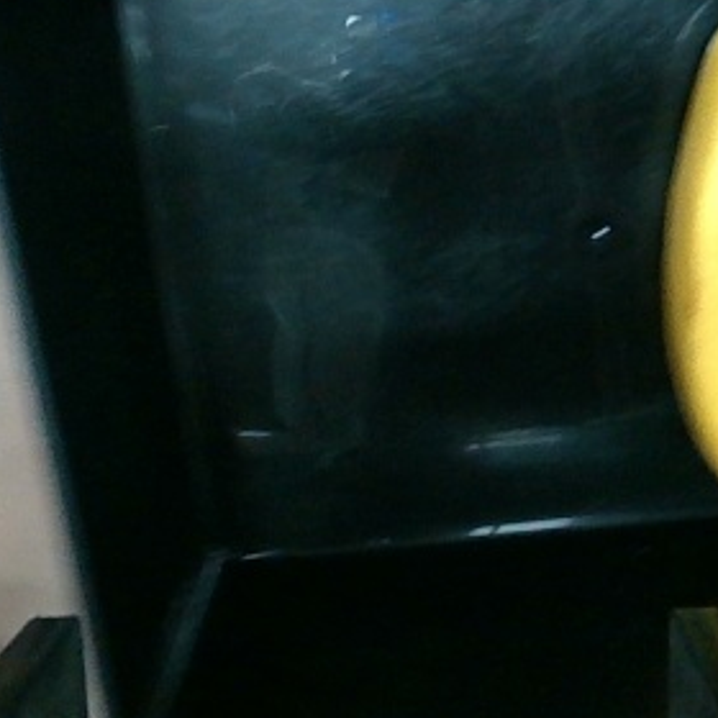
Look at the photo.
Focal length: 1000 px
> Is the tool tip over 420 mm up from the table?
No
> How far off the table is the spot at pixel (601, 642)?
63 mm
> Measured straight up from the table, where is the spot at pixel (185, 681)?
64 mm
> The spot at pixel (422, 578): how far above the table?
23 mm
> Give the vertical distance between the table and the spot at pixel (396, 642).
53 mm
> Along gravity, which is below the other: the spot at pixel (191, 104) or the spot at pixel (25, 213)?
The spot at pixel (191, 104)
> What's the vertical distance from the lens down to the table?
327 mm
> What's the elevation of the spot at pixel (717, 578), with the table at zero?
38 mm
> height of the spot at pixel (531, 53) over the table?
0 mm
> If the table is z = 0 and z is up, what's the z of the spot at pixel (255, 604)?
27 mm
